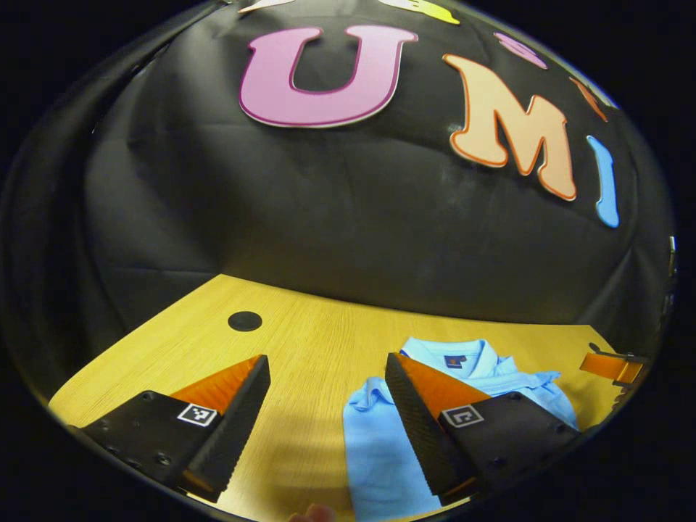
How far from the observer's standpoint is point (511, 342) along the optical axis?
0.36 meters

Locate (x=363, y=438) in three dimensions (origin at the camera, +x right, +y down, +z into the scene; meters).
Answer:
(0.021, 0.206, 0.170)

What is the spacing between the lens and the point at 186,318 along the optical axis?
28.6 cm

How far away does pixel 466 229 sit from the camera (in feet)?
1.18

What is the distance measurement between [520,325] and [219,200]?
716 mm

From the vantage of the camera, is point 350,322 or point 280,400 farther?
point 350,322

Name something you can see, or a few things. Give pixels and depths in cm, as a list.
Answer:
- table [172,363]: 20.4 cm
- collar [455,354]: 31.9 cm
- shirt [376,435]: 17.6 cm

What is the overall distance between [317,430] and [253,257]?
34.5 cm

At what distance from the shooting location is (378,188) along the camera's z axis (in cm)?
35.1

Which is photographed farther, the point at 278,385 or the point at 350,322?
the point at 350,322

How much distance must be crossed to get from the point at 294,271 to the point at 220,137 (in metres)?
0.32

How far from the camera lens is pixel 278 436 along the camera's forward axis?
0.16m

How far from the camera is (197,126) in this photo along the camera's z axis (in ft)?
0.99

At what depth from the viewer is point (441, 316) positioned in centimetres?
42.6

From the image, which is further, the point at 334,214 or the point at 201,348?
the point at 334,214

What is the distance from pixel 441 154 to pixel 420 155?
0.117 ft

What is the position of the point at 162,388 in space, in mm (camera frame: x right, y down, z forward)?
(-213, 168, 163)

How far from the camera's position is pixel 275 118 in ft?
1.01
